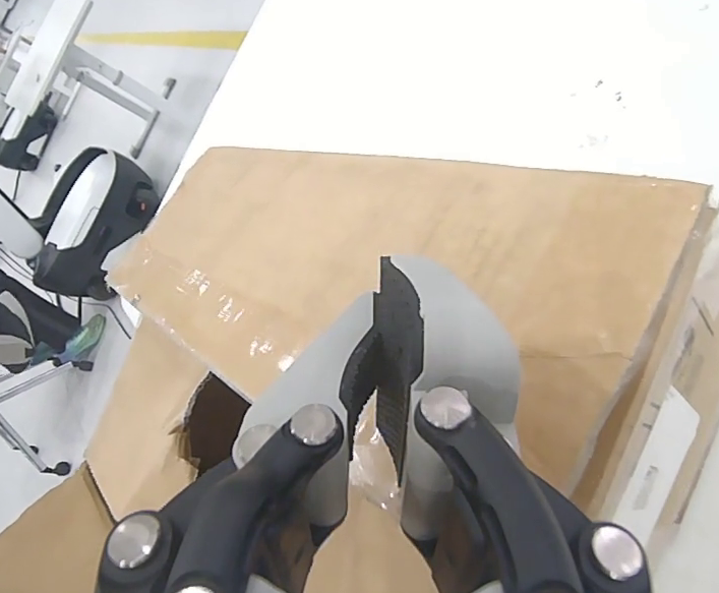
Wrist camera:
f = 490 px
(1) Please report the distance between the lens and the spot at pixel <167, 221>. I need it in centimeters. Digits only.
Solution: 30.9
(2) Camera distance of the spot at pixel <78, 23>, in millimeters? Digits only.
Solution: 1789
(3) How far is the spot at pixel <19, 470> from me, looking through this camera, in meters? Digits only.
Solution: 2.467
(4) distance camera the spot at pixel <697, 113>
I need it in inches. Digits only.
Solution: 11.0
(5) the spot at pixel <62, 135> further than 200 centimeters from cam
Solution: Yes
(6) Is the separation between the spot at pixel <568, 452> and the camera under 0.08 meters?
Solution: No
